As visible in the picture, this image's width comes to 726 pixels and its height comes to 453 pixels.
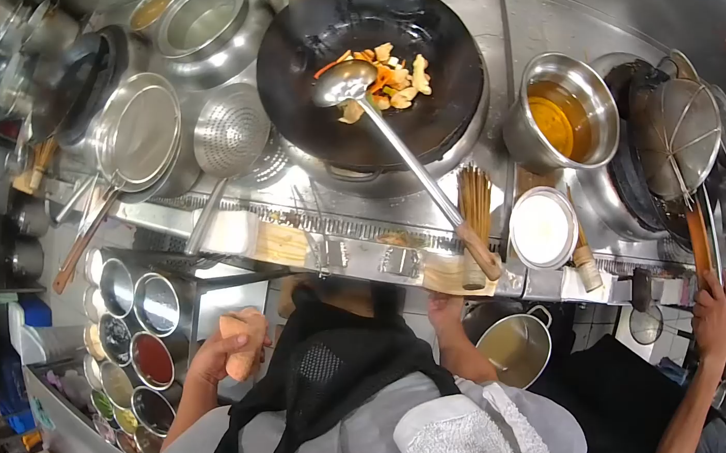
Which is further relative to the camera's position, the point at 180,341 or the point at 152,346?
the point at 180,341

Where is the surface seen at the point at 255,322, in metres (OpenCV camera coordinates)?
(-0.169, 0.156, 0.471)

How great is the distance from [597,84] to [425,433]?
0.695m

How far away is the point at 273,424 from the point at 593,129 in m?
0.775

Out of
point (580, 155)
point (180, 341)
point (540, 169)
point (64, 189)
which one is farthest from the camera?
point (64, 189)

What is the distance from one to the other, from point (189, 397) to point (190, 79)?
870mm

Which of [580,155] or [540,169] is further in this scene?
[540,169]

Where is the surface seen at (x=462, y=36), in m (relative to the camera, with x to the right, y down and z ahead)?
(0.221, -0.402, 0.573)

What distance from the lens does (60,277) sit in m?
0.528

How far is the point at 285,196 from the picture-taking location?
2.535ft

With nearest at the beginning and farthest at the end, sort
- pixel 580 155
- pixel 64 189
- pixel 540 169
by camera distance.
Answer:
pixel 580 155 → pixel 540 169 → pixel 64 189

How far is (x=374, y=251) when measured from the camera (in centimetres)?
68.6

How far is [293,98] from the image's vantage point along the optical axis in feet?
1.890

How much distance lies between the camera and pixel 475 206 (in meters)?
0.664

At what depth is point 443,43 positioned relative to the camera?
0.578 meters

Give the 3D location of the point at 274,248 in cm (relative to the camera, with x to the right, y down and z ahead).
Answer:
(-20.2, 5.2, 70.8)

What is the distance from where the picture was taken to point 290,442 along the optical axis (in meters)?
0.197

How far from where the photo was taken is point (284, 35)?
549mm

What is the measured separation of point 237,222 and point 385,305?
36.16 inches

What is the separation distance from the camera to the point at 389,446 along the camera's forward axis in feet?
0.615

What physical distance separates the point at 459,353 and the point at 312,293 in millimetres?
1027

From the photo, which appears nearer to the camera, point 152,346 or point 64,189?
point 152,346

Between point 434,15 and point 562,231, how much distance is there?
0.553 meters
